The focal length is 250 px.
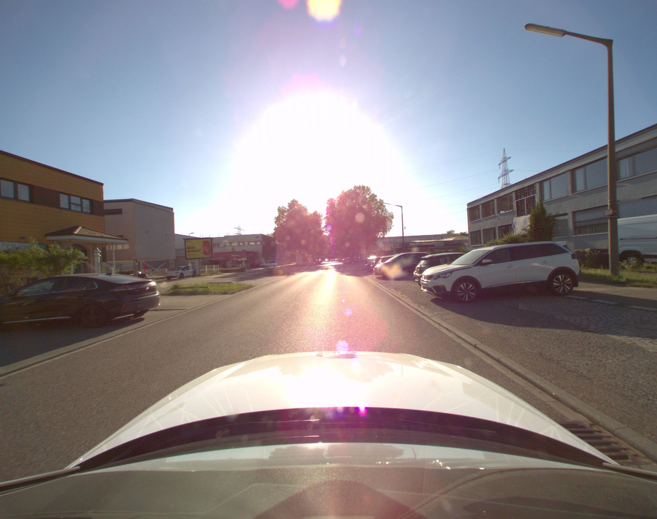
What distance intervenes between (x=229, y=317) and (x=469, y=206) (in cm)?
3412

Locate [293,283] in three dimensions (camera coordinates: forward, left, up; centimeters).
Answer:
(1696, 271, -173)

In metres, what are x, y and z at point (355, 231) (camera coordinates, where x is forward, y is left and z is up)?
(60.30, -5.44, 6.52)

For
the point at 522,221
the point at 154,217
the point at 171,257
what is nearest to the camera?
the point at 522,221

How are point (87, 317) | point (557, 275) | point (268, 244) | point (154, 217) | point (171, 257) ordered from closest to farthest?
1. point (87, 317)
2. point (557, 275)
3. point (154, 217)
4. point (171, 257)
5. point (268, 244)

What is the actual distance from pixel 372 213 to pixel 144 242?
169ft

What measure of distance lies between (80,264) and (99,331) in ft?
35.7

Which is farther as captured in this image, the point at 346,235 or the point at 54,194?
the point at 346,235

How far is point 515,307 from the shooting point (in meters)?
6.41

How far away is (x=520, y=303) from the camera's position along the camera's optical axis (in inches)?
267

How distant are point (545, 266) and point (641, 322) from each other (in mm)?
2968

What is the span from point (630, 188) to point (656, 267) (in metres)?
6.07

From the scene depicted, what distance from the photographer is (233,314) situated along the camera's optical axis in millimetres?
7648

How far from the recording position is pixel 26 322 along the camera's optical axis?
6550 millimetres

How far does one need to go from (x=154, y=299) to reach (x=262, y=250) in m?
58.5

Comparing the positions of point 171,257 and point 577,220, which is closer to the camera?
point 577,220

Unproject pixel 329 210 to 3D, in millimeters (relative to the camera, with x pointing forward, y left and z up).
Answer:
(66794, 862, 12806)

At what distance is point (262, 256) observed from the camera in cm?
6452

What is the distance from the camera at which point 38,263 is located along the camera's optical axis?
42.6ft

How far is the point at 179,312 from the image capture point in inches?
340

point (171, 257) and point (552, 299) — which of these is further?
point (171, 257)

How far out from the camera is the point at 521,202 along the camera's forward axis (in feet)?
77.5

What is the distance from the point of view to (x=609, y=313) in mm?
5289
